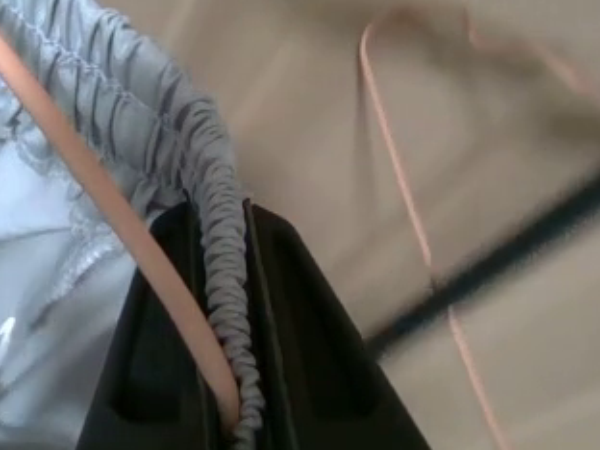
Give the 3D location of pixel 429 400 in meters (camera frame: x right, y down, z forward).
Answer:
(0.164, 0.230, 0.850)

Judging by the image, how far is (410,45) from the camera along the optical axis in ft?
1.40

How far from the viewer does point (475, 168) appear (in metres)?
0.52

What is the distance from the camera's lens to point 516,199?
55.5 cm

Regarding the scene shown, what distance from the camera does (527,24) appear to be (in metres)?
0.42

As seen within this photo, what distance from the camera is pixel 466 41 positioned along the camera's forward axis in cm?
42.8

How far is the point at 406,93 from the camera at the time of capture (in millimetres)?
458

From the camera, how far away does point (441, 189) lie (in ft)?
1.77

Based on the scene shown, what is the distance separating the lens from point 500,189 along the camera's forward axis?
54.5cm

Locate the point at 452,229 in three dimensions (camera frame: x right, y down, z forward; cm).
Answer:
(12.9, 0.5, 58.3)

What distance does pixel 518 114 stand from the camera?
0.48m
